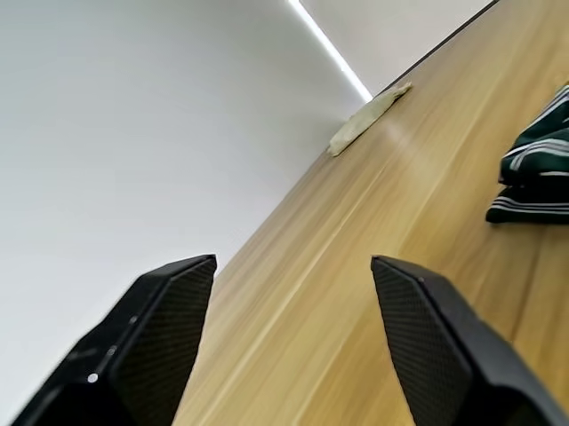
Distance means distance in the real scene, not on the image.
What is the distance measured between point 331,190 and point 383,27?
0.618m

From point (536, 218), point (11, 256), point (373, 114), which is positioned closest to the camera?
point (536, 218)

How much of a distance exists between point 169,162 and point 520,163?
612 millimetres

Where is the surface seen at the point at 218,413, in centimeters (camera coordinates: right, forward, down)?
(-6.9, 26.7, 18.2)

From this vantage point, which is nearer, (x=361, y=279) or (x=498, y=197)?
(x=498, y=197)

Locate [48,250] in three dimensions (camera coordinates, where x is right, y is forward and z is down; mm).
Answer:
(-429, 480, 37)

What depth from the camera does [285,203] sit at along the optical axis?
28.37 inches

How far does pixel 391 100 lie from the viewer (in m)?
0.645

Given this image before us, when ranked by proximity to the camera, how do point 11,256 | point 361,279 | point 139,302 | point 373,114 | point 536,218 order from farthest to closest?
1. point 373,114
2. point 11,256
3. point 361,279
4. point 536,218
5. point 139,302

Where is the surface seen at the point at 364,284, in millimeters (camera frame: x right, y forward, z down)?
(68, 237, 48)

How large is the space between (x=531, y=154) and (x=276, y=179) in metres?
0.610

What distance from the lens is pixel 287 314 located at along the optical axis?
303 mm

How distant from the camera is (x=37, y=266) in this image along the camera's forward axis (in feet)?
1.540

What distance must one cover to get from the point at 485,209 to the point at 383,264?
14.7 cm

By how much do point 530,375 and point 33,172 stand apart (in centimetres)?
67.8

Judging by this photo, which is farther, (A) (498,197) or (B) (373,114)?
(B) (373,114)

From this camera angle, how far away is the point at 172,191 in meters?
0.597

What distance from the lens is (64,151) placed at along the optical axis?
51.0 centimetres

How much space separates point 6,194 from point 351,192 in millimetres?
591

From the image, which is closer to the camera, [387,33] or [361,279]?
[361,279]

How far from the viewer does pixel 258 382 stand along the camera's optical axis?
25.3 centimetres

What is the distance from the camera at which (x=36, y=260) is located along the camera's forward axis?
47.0 centimetres

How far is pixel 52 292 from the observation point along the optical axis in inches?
18.70
